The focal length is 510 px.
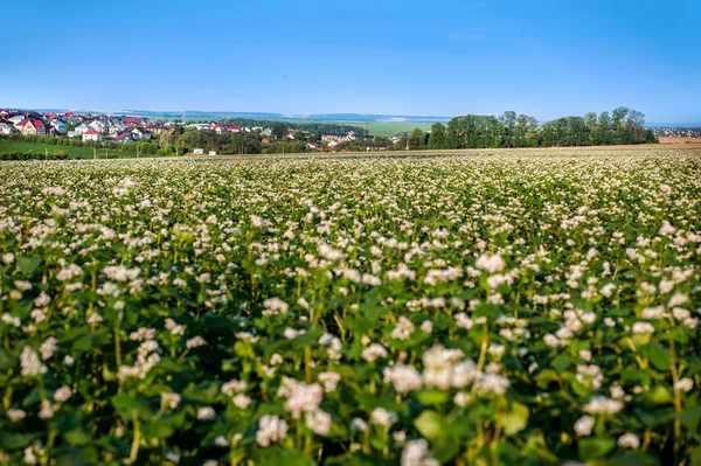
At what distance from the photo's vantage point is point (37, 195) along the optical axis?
16.1 meters

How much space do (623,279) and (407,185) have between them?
40.5 ft

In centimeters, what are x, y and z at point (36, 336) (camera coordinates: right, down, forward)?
(-245, 81, 402)

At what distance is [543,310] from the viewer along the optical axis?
5.81 metres

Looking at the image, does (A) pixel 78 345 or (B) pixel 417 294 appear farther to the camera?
(B) pixel 417 294

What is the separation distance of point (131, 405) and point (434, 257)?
13.2 feet

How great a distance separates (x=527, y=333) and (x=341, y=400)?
5.94ft

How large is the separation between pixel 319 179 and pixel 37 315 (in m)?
17.7

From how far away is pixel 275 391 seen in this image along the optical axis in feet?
11.6

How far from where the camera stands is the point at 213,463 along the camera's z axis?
311cm

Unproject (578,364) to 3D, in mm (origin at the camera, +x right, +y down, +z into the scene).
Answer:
(1662, 961, 3744)

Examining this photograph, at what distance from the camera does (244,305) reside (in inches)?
211

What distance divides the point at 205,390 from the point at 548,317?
353 cm

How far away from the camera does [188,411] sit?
3.38 meters

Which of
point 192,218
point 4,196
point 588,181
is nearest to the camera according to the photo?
point 192,218

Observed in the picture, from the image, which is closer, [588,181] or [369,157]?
[588,181]

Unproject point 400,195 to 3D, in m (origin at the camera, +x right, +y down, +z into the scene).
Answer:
(1.55, -1.17, 16.09)

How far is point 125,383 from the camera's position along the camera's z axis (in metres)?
3.68

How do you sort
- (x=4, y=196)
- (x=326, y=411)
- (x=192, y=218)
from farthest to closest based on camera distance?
1. (x=4, y=196)
2. (x=192, y=218)
3. (x=326, y=411)

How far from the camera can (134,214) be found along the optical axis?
35.8ft

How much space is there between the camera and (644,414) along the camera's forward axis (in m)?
3.23

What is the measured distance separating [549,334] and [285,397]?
234 cm

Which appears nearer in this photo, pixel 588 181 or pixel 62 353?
pixel 62 353
